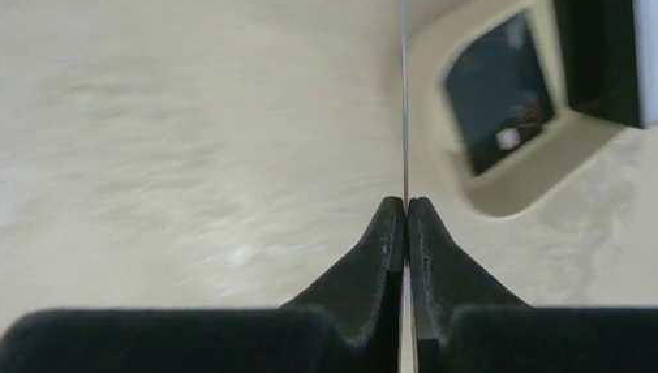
Which of the surface at [477, 228] and the surface at [197, 64] is the camera farther from? Answer: The surface at [477, 228]
I'd like the distance from the camera to the surface at [554, 9]. Answer: 29.1 cm
Estimate the distance that separates the surface at [361, 178] and the surface at [603, 73]. Answer: 14.0 cm
Find out if the surface at [361, 178] is farther than 20 cm from the camera
Answer yes or no. Answer: Yes
